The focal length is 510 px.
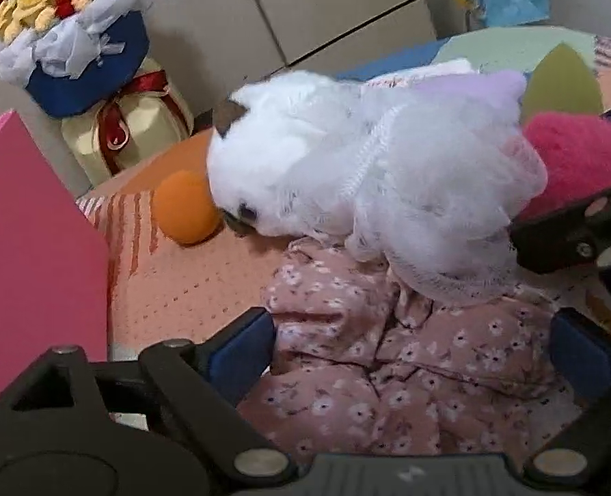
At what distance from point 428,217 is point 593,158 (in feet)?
0.199

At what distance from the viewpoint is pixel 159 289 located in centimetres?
26.7

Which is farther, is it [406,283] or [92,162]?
[92,162]

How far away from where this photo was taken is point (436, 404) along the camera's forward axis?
134mm

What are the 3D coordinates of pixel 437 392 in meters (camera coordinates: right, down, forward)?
(0.036, 0.041, 0.137)

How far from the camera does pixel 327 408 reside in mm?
141

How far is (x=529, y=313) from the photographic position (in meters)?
0.136

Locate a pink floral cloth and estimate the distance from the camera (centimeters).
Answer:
[402,356], 14.7 centimeters

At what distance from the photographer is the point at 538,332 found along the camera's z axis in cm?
13.4

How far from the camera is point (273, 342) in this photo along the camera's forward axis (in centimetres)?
15.1

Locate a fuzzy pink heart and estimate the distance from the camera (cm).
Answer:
[580, 164], 14.2 cm

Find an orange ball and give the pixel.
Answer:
(187, 209)

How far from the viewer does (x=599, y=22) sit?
56.5 centimetres

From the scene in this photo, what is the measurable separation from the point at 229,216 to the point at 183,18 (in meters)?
0.747

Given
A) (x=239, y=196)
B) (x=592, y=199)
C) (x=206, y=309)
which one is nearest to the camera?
(x=592, y=199)

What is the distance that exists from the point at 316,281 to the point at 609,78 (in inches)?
8.48

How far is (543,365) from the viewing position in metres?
0.133

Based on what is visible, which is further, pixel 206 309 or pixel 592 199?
pixel 206 309

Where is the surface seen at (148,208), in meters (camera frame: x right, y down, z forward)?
(-0.112, -0.026, 0.351)
